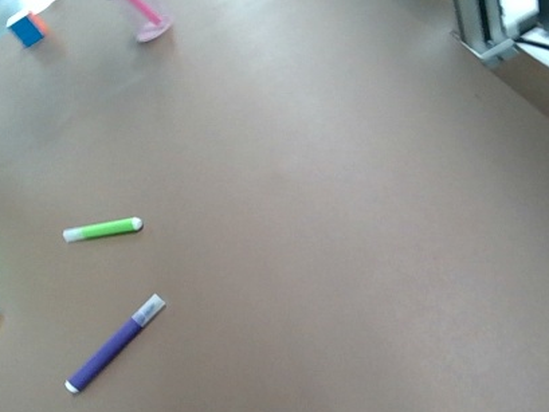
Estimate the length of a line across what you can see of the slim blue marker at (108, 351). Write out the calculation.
Actual span ~ 13.1 cm
Edges: (69, 391), (160, 300)
Span in the image = sqrt((160 - 69)**2 + (391 - 300)**2) = 129 px
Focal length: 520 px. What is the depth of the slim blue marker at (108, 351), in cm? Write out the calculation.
Distance = focal length * actual span / span in the image = 520 * 13.1 / 129 = 52.8 cm
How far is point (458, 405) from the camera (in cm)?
37.6
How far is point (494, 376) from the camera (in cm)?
37.8
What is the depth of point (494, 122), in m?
0.519
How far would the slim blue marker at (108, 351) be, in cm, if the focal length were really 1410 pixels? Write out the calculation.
Distance = focal length * actual span / span in the image = 1410 * 13.1 / 129 = 143.2 cm
